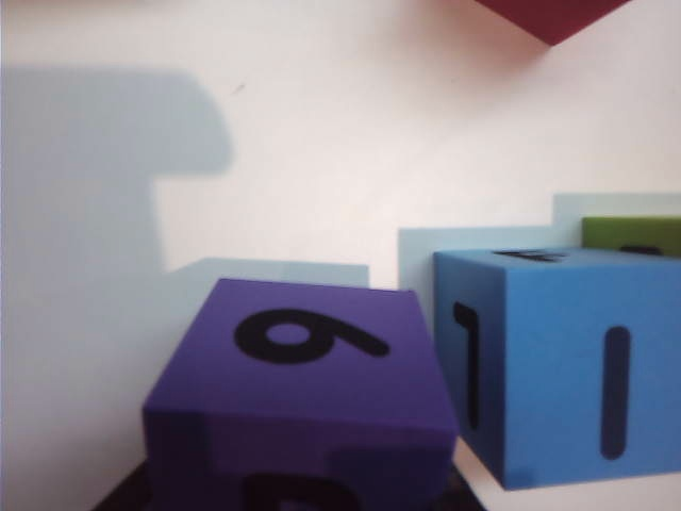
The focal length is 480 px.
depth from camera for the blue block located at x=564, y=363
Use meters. Approximately 0.108 m.
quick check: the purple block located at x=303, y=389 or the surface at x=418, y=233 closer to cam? The purple block located at x=303, y=389.
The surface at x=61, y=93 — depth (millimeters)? Roughly 134 mm from the viewpoint.
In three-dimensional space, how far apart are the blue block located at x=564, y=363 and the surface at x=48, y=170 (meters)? I get 0.143 m.
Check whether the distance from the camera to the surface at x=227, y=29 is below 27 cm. Yes.
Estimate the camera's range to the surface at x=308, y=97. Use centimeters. The camera is 14.3 cm from the surface at x=308, y=97.
